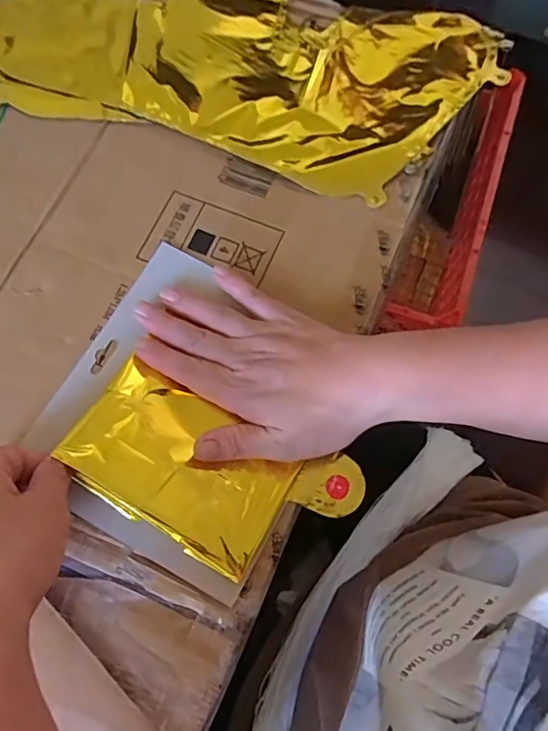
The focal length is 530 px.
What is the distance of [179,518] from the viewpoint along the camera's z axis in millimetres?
301

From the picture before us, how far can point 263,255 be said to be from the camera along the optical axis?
39.7cm

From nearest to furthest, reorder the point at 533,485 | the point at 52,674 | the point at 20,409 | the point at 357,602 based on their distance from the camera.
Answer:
the point at 52,674
the point at 20,409
the point at 357,602
the point at 533,485

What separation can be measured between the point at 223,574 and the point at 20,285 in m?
0.243

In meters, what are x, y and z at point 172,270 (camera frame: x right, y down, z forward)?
(-0.073, -0.066, 0.379)

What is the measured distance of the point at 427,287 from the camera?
2.797ft

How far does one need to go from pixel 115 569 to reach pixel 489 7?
1.928 m

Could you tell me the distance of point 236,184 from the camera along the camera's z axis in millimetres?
421

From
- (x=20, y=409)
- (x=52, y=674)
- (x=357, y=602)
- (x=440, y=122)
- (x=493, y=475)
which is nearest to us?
(x=52, y=674)

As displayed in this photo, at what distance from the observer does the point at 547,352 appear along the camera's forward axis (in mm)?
318

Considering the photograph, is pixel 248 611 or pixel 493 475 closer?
pixel 248 611

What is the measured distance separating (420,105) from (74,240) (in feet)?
0.960

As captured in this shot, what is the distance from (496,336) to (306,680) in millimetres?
265

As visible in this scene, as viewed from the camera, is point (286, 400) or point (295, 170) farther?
point (295, 170)

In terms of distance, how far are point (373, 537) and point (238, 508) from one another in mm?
223

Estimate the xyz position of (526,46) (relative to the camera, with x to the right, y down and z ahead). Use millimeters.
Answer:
(696, -884, 1686)

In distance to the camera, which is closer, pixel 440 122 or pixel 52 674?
pixel 52 674

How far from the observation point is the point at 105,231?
39.2 cm

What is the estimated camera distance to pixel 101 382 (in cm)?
34.0

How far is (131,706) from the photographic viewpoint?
265 mm

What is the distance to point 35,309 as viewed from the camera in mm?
360

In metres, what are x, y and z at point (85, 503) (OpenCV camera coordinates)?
(-0.115, 0.084, 0.306)

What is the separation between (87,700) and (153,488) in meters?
0.119
